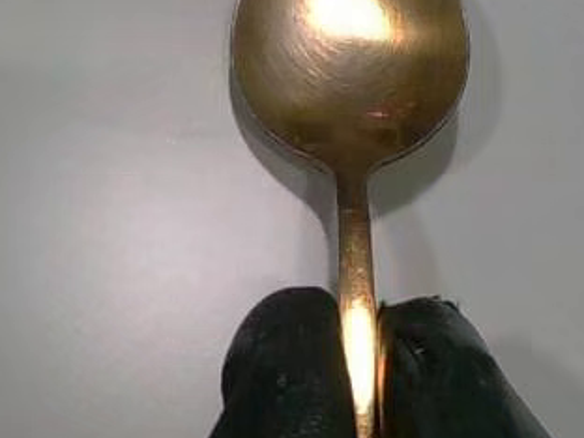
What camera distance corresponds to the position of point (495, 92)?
0.142m

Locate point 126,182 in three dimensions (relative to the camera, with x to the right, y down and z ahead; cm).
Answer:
(-2.7, -0.6, 12.6)

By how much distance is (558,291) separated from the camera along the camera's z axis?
12.3cm

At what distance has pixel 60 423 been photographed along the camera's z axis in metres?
0.107

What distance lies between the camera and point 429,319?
0.290ft

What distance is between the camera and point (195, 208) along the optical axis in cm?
12.5

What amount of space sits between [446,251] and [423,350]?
49mm

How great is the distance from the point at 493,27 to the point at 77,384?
0.336 feet

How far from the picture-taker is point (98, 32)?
0.140 meters

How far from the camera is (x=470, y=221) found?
12.9 centimetres

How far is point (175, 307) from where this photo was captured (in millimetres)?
116

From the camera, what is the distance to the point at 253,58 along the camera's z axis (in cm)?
12.5

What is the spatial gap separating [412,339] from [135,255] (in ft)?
0.177

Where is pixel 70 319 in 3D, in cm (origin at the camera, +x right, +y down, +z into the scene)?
(-3.3, 1.5, 11.4)

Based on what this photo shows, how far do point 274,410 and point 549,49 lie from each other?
108mm

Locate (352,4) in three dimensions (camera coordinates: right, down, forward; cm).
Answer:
(1.0, -3.4, 12.3)

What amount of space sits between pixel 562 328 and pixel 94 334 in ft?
0.239
